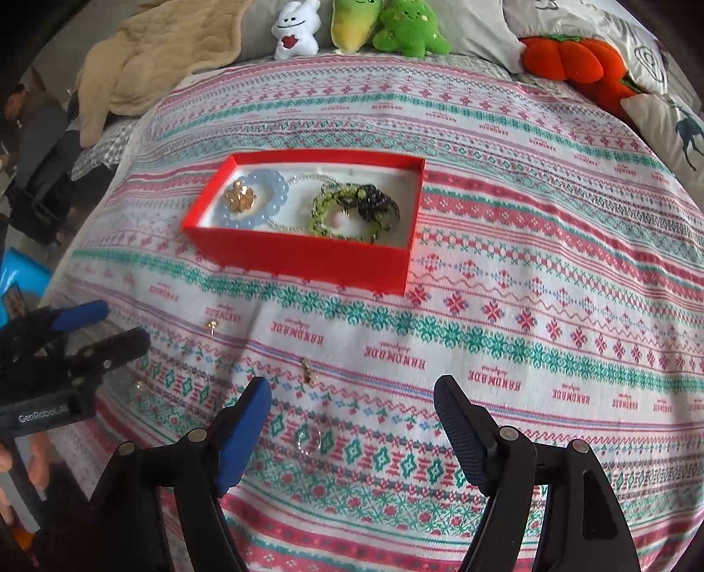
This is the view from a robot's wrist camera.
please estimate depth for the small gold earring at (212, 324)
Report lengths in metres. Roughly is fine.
0.20 metres.
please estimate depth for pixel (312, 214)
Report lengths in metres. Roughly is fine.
0.18 metres.
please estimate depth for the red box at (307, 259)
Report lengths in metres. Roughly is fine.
0.18 metres.
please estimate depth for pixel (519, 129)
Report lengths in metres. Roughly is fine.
0.25 metres.
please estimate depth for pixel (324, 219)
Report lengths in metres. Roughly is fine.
0.19 metres.
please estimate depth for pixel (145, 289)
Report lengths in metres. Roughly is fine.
0.21 metres.
